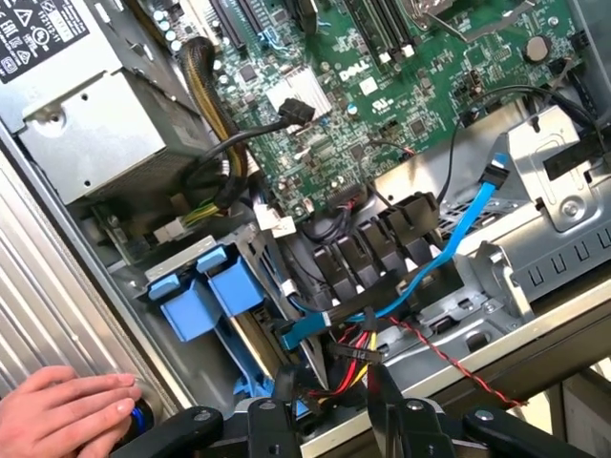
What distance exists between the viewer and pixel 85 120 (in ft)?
0.631

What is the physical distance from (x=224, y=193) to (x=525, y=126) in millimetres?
222

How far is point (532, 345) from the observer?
0.215 metres

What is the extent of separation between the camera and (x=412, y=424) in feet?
0.289

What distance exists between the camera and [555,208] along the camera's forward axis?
27.4cm

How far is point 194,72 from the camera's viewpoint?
25.0cm

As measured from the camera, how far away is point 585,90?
0.351 m

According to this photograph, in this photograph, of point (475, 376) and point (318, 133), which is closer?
point (475, 376)

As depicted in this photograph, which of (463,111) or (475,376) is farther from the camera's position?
(463,111)

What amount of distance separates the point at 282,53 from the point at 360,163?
11.9 cm

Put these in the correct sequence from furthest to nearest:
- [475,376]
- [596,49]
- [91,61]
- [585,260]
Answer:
[596,49]
[585,260]
[475,376]
[91,61]

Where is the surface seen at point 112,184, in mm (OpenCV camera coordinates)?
(-106, -27, 206)

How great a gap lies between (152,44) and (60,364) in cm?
33.2

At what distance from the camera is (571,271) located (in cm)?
28.1

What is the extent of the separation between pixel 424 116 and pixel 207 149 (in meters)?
0.196

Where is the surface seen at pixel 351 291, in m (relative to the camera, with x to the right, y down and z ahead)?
(0.035, 0.043, 0.281)

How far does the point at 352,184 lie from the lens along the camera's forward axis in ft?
1.146
